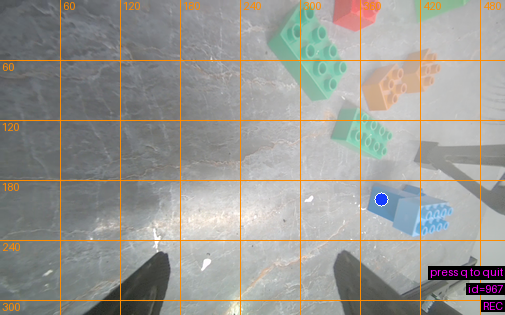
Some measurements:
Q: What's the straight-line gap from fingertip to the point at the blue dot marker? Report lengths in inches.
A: 8.1 inches
